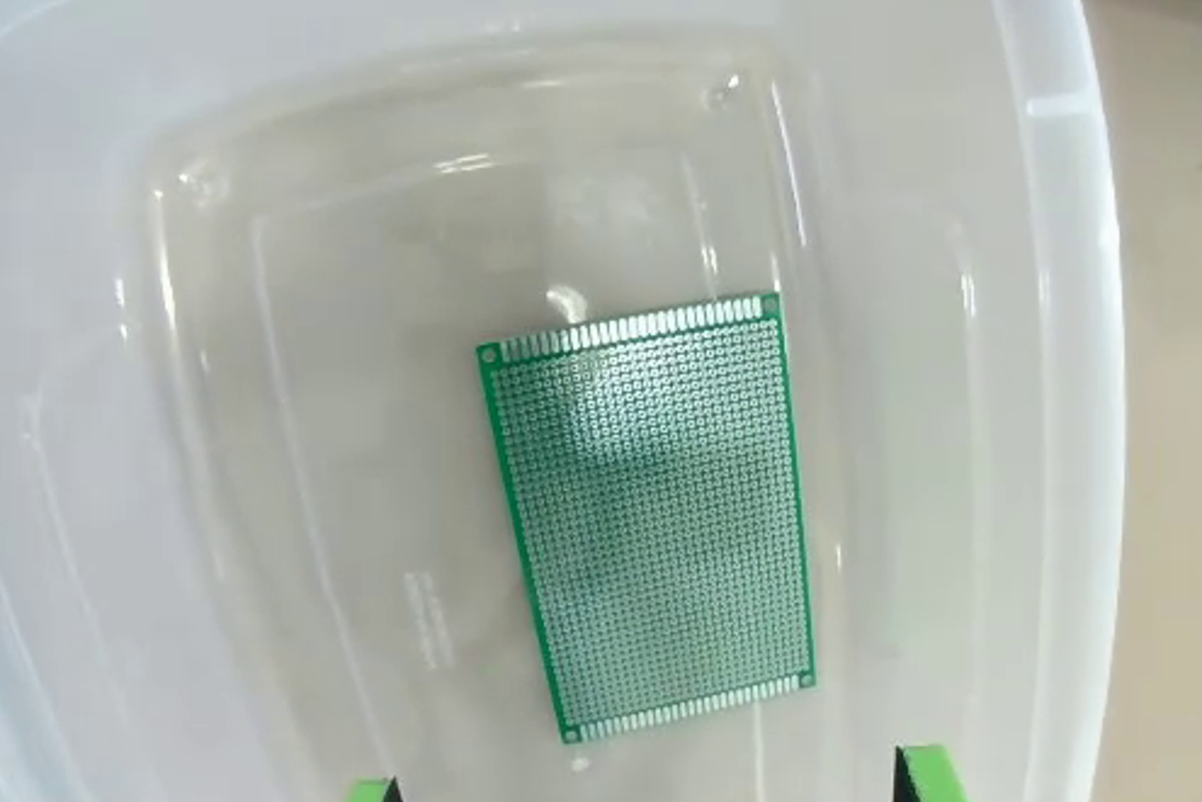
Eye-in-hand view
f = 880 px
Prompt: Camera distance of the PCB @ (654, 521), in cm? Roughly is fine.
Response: It's roughly 24 centimeters from the lens.

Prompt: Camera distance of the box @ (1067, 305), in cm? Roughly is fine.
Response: It's roughly 14 centimeters from the lens.

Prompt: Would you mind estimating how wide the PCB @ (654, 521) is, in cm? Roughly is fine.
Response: Something like 8 centimeters.

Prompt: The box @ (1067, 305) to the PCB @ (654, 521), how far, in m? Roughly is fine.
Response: ~0.13 meters

